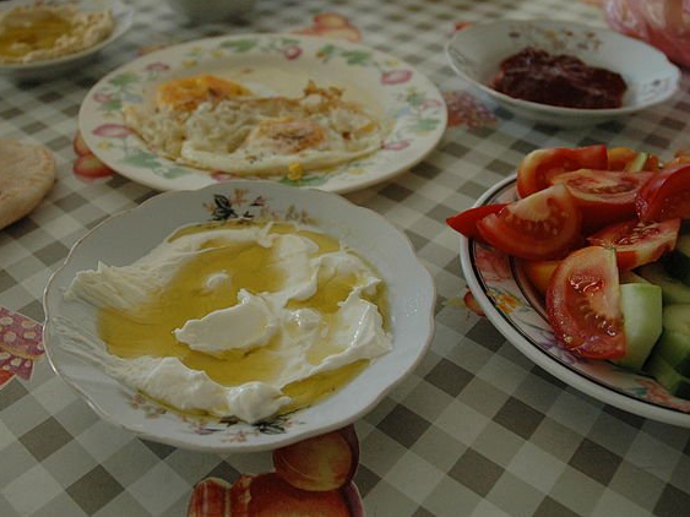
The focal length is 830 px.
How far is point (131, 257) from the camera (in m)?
0.455
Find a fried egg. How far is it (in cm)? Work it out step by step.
Location: (251, 126)
Edges: (126, 119), (381, 136)
Apparent size = √((381 - 126)² + (136 - 119)²) = 256 px
Actual size ≈ 17.9 cm
Distance = focal length × actual size / apparent size = 830 × 17.9 / 256 = 58.0 cm
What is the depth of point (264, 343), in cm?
41.1
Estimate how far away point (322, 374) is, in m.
0.395
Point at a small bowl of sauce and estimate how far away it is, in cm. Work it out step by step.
Location: (561, 71)
Edges: (446, 54), (677, 86)
Apparent size = √((677 - 446)² + (86 - 54)²) = 233 px
Actual size ≈ 17.8 cm
Distance = focal length × actual size / apparent size = 830 × 17.8 / 233 = 63.4 cm
